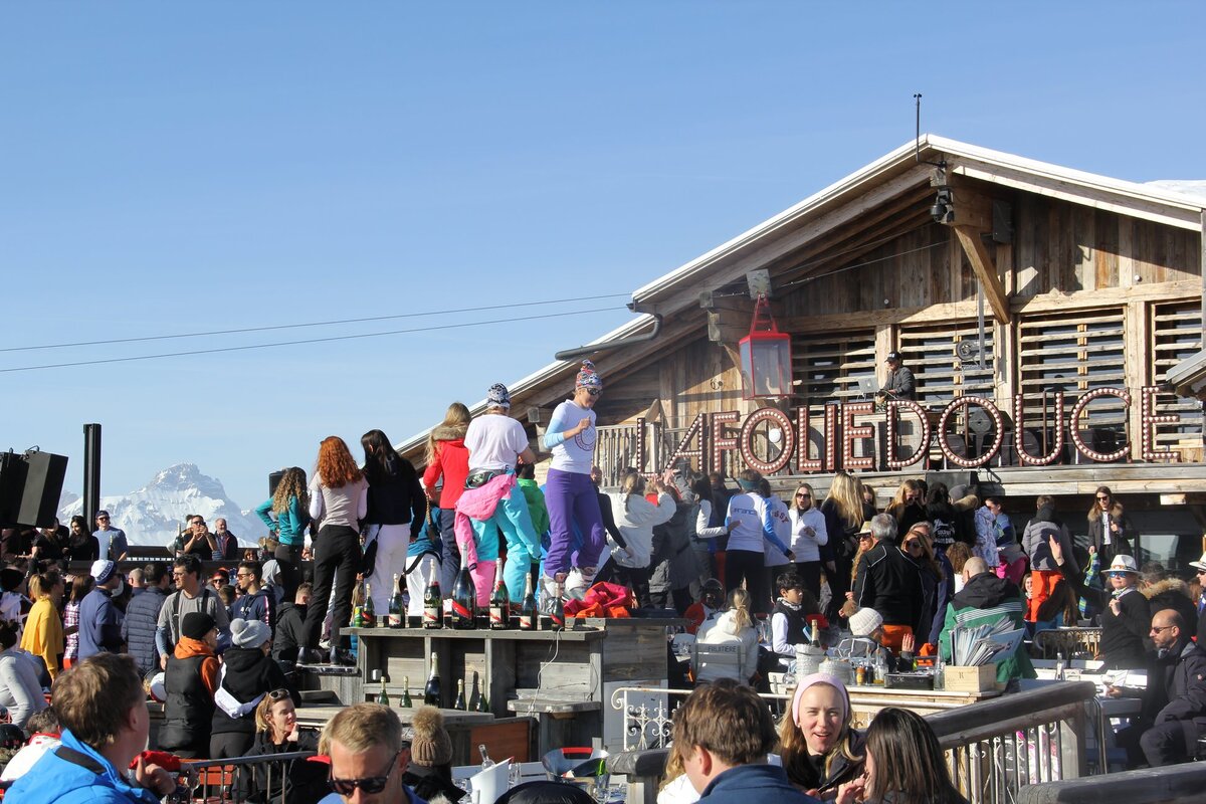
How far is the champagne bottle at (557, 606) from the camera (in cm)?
1121.1
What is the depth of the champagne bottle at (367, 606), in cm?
1221.1
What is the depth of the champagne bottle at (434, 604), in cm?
1185.2
